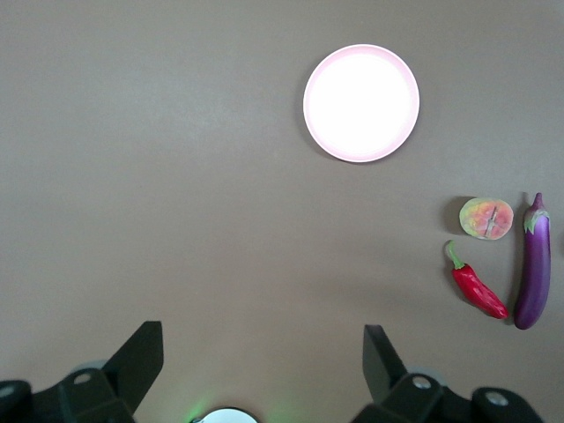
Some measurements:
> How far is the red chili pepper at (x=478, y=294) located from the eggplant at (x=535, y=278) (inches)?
Measured in 3D, the distance from the red chili pepper at (x=478, y=294) to the eggplant at (x=535, y=278) is 3.9 inches.
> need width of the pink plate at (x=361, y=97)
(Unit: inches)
The real-world width of the pink plate at (x=361, y=97) is close to 7.8 inches.
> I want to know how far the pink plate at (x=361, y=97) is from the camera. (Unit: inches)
The estimated depth of the pink plate at (x=361, y=97) from the camera is 23.7 inches.
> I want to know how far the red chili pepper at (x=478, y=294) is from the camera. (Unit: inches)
The red chili pepper at (x=478, y=294) has a depth from the camera of 24.1 inches.
